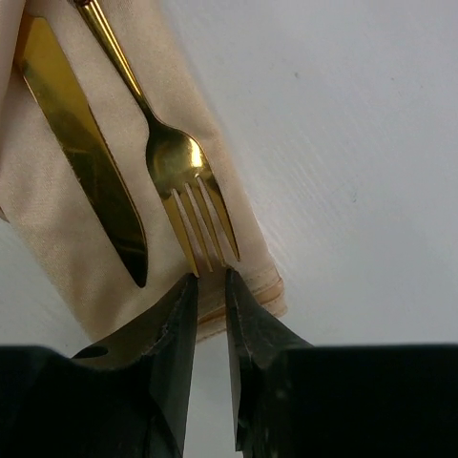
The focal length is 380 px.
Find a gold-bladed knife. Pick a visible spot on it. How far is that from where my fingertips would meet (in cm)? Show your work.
Where the fingertips would meet: at (210, 280), depth ≈ 14.9 cm
Gold-bladed knife: at (41, 59), depth ≈ 13.2 cm
Forward = object depth - fingertip depth = 13.2 - 14.9 = -1.7 cm
Right of the fingertips ≈ -6.0 cm
Down from the fingertips ≈ -8.0 cm
Straight-line distance = √(forward² + right² + down²) = √((-1.7)² + (-6.0)² + (-8.0)²) = 10.1 cm
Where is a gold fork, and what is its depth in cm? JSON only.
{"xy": [176, 161], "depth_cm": 14.9}
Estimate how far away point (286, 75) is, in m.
0.160
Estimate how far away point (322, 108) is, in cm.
16.7
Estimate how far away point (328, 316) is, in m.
0.188
